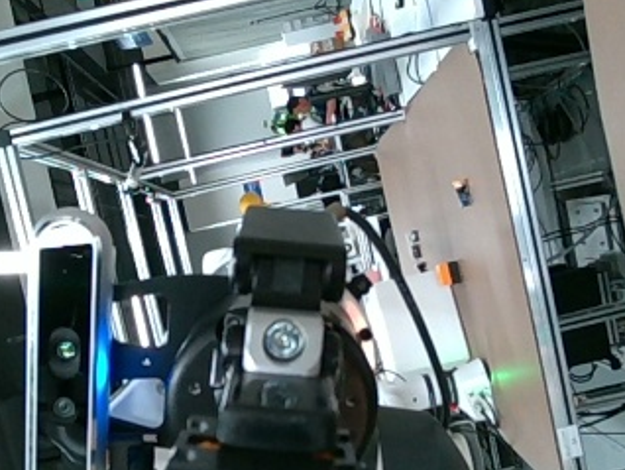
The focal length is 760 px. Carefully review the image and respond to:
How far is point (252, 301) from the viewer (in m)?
0.18

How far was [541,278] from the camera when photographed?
1807 mm

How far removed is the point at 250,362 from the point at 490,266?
2051mm

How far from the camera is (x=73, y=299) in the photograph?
293mm

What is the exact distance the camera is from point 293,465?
0.14 meters

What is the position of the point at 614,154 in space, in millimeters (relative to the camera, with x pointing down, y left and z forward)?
(-125, -472, 1201)

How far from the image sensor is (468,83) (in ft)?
6.62

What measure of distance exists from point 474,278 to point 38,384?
218.1 centimetres

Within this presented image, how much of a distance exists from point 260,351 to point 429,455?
0.863 ft

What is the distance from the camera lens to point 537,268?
1.80 metres

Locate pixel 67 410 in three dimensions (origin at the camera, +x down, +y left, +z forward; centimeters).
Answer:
(7.0, 9.8, 29.8)

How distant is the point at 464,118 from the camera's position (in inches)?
84.16

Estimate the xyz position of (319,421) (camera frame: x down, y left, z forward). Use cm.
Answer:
(3.7, -0.1, 14.8)

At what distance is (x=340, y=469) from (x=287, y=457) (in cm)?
1.1

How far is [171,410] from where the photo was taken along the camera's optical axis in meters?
0.28

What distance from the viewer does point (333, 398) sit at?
0.538ft

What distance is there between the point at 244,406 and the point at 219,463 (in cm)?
1.6
